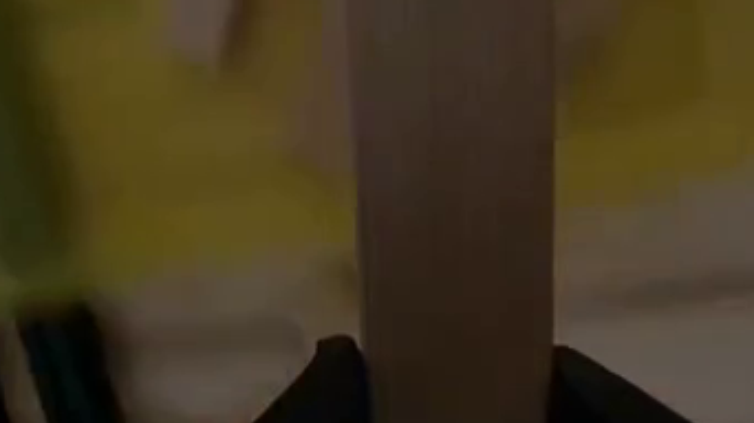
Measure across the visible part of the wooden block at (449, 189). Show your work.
Actual span ~ 2.5 cm
Edge pixels: (357, 192), (551, 187)
Span in pixels = sqrt((551 - 357)**2 + (192 - 187)**2) = 194 px
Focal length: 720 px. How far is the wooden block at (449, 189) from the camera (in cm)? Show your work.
Distance from the camera = focal length * actual span / span in pixels = 720 * 2.5 / 194 = 9.3 cm
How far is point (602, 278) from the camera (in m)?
0.25
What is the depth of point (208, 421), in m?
0.29
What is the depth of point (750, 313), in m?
0.24
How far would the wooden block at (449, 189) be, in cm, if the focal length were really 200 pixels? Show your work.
Distance from the camera = focal length * actual span / span in pixels = 200 * 2.5 / 194 = 2.6 cm
